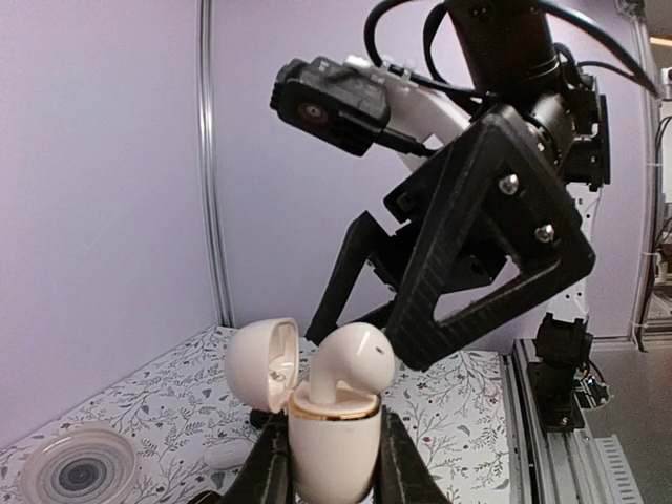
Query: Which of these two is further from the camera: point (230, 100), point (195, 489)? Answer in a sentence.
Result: It would be point (230, 100).
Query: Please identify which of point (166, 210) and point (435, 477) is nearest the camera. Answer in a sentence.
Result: Pretty sure it's point (435, 477).
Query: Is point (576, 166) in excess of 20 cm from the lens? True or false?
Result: True.
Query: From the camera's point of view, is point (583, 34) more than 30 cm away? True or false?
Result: True.
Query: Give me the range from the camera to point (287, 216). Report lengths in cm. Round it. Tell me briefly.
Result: Roughly 83 cm.
